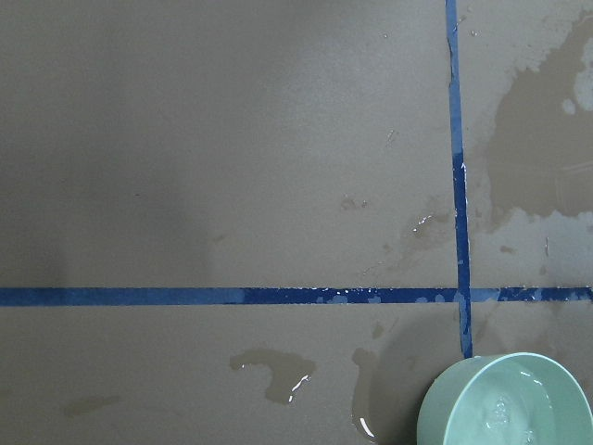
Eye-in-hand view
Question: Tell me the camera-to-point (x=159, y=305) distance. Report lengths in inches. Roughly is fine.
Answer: 10 inches

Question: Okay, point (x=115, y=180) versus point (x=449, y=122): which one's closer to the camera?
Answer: point (x=115, y=180)

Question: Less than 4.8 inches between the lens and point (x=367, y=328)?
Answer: no

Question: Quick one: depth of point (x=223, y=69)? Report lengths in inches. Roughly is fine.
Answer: 11 inches

